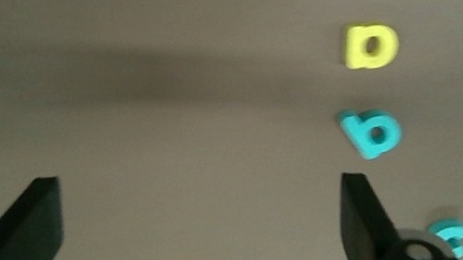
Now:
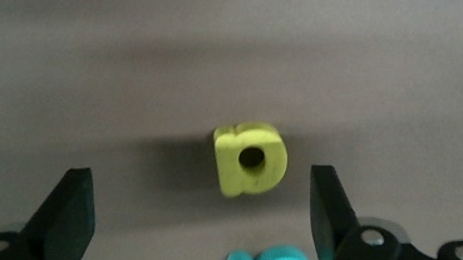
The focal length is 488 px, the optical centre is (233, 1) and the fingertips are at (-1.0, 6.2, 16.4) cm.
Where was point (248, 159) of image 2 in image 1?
[368, 45]
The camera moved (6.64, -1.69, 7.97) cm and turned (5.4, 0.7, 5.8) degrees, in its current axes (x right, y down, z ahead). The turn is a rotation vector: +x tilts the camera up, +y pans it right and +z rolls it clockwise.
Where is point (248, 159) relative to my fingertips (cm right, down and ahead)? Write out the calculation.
In image 1: (368, 45)
Lens distortion: small
Corrected for the turn = (368, 45) rotated by (-5.4, -0.7, -5.8) degrees = (369, 78)
Shift in x = 369 - 248 = 121 px
Pixels from centre = 369 - 233 = 136 px
Depth = (focal length * move right - pixels from centre * move ahead) / shift = (488 * 6.64 - 136 * 7.97) / 121 = (3240.32 - 1083.92) / 121 = 2156.4 / 121 = 17.8 cm
Right of the camera = (x - centre x) * depth / focal length = (248 - 233) * 17.8 / 488 = 0.5 cm
Down from the camera = (y - centre y) * depth / focal length = (159 - 1) * 17.8 / 488 = 5.8 cm
From the fingertips = (right, down, depth) - fingertips = (0.5, 5.8, 17.8) - (-1.0, 6.2, 16.4) = (1.5, -0.4, 1.4) cm
Would closing now pinch that exact spot? no
